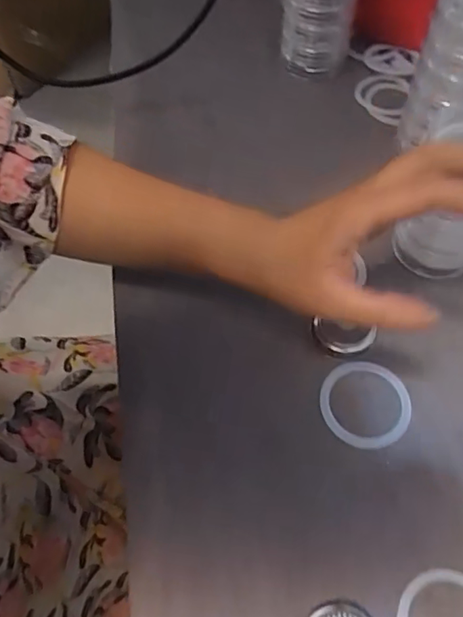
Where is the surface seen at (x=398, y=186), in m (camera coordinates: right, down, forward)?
(0.078, -0.056, 0.246)

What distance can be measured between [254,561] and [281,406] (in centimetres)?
9.2

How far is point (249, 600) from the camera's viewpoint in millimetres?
295

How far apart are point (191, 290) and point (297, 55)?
28.8 centimetres

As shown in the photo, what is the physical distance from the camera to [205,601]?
0.297 metres

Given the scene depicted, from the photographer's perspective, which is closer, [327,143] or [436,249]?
[436,249]

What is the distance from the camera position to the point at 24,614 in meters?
0.401

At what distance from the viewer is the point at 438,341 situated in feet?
1.239

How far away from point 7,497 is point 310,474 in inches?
9.43

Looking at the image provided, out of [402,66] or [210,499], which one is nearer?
[210,499]

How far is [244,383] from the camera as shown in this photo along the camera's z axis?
0.359 meters

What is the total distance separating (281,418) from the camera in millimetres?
346

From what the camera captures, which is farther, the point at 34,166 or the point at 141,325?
the point at 141,325

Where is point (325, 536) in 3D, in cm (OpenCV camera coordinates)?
(5.4, 13.1, 31.0)

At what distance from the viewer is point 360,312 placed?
0.260 meters

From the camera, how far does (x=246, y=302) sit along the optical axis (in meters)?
0.378

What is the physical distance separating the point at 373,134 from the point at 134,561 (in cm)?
44.0

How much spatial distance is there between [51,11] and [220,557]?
142.3 centimetres

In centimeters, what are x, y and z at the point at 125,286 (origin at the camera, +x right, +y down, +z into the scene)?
(-7.7, -1.6, 39.9)

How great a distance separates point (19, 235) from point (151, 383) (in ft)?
0.410

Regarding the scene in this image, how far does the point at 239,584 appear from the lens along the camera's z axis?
300mm

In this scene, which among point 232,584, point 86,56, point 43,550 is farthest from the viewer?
point 86,56

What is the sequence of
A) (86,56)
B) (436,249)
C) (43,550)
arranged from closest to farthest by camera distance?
1. (436,249)
2. (43,550)
3. (86,56)
